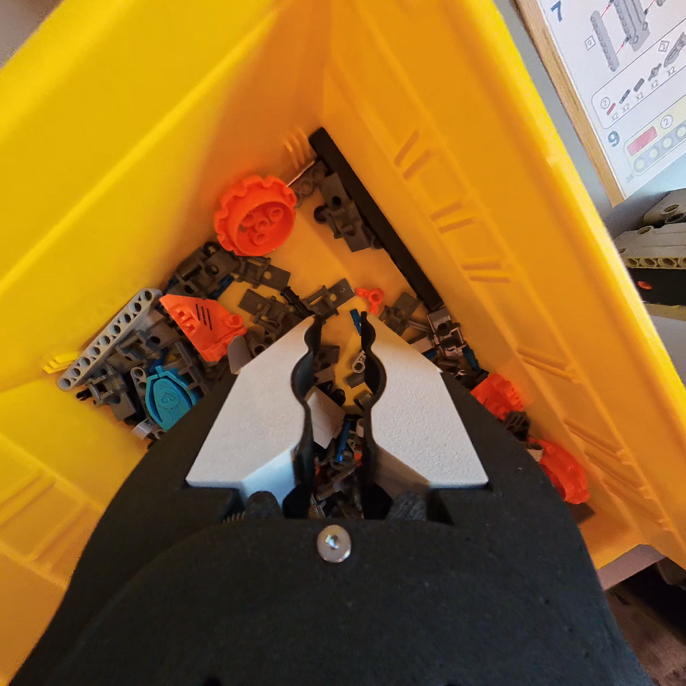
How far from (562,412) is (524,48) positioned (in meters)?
0.177

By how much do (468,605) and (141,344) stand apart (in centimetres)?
16.6

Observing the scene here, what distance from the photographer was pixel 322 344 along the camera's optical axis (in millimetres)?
170

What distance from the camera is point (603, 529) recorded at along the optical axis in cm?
16.9

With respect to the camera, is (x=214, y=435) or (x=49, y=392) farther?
(x=49, y=392)

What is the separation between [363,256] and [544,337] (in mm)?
94

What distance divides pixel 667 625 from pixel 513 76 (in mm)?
861

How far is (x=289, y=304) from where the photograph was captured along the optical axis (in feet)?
0.519

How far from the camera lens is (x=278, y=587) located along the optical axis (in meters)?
0.045

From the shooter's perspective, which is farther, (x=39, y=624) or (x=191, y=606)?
(x=39, y=624)

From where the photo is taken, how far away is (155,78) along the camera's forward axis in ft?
0.207

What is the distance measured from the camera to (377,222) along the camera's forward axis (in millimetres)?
140

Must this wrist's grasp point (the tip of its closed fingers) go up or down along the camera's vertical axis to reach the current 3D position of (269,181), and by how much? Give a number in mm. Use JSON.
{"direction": "up", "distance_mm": 53}

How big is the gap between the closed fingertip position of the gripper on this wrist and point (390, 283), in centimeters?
3.5

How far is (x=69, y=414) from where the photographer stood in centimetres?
14.6

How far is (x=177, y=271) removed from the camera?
5.76 inches

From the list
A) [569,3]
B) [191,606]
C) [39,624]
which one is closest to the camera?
[191,606]

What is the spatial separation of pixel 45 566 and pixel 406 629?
0.144 metres

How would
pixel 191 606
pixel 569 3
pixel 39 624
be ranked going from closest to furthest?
pixel 191 606
pixel 39 624
pixel 569 3

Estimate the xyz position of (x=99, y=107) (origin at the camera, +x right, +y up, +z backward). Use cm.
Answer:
(-5.1, 4.9, -6.0)

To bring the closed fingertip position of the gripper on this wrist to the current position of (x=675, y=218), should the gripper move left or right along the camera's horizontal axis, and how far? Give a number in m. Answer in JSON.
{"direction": "right", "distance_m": 0.173}

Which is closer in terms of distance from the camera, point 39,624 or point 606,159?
point 39,624

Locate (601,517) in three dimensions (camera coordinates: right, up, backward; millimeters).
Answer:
(155, -105, -173)

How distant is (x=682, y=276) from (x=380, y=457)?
173 millimetres

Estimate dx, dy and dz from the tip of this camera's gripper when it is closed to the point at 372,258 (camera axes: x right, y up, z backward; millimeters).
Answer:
(17, 32, -6)

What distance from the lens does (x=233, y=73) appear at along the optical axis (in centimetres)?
7.5

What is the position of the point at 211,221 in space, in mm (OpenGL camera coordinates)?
(-60, 56, -132)
